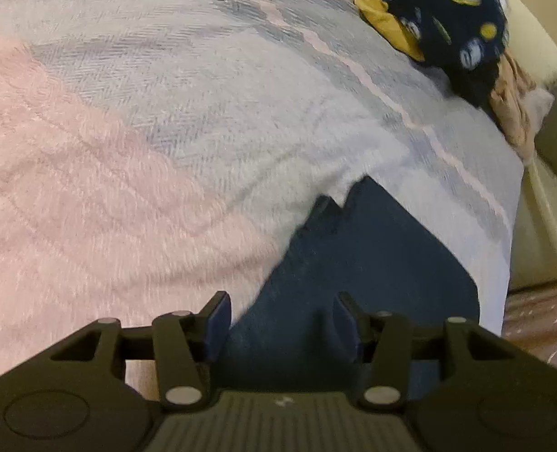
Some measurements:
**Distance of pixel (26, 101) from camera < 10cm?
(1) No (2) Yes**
1

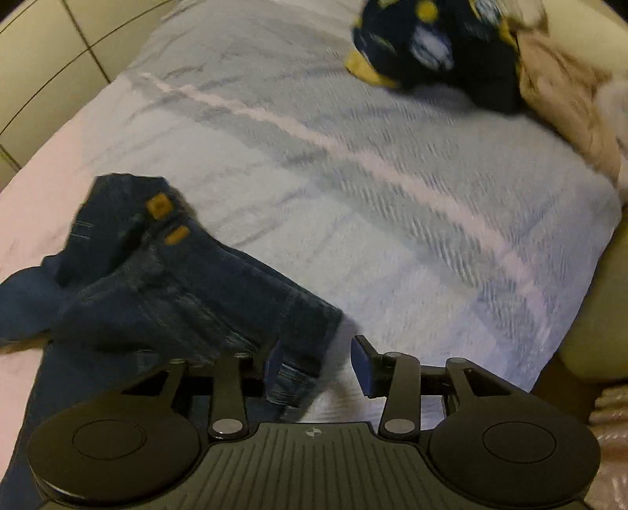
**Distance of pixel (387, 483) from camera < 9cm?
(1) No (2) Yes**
2

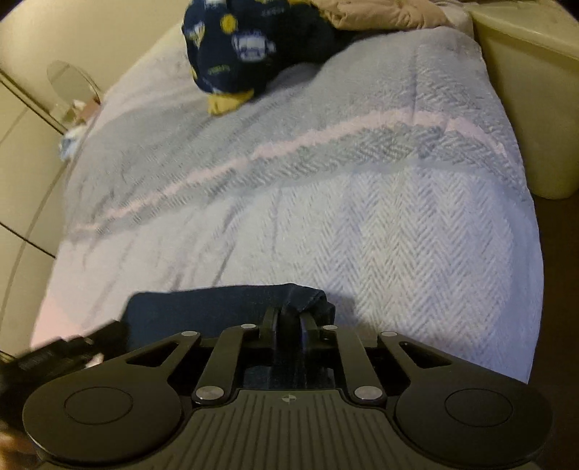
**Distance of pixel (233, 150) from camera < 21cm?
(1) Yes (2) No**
2

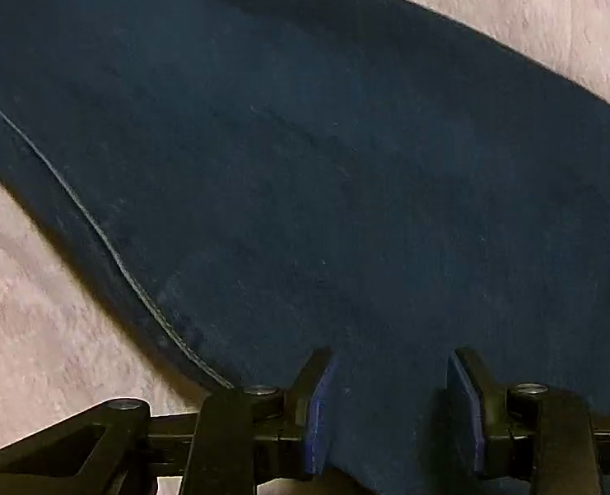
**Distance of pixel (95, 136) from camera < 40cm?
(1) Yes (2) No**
1

